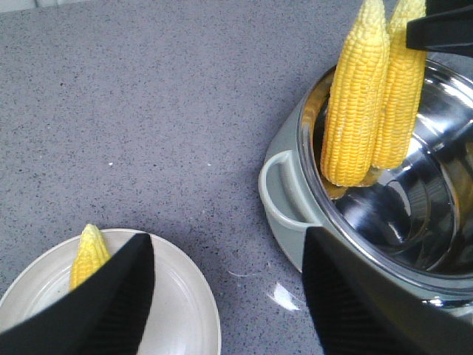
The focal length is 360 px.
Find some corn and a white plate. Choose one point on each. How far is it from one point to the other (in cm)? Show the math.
Corn: at (362, 66), depth: about 30.4 cm
White plate: at (182, 325), depth: about 34.9 cm
Difference across the image: about 28.0 cm
Depth difference = 34.9 - 30.4 = 4.5 cm
Straight-line distance = sqrt(difference across the image^2 + depth difference^2) = sqrt(28.0^2 + 4.5^2) = 28.4 cm
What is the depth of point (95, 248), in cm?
32.8
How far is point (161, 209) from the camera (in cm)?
40.1
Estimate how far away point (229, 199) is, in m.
0.421
